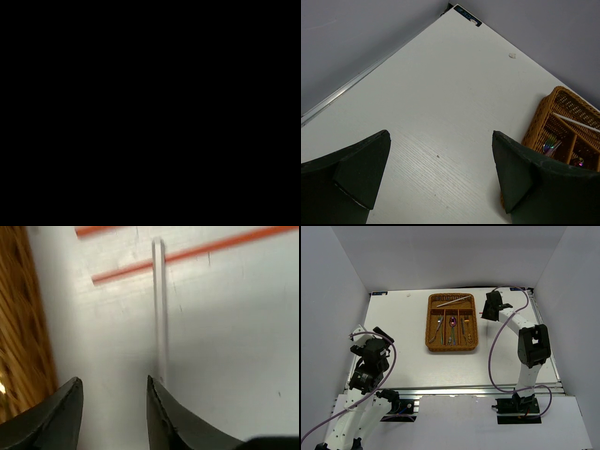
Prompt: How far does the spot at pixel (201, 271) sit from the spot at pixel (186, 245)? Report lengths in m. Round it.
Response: ~0.02 m

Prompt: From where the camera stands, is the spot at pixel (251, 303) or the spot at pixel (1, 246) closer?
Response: The spot at pixel (1, 246)

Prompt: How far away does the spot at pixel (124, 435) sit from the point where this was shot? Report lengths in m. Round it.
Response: ~0.23 m

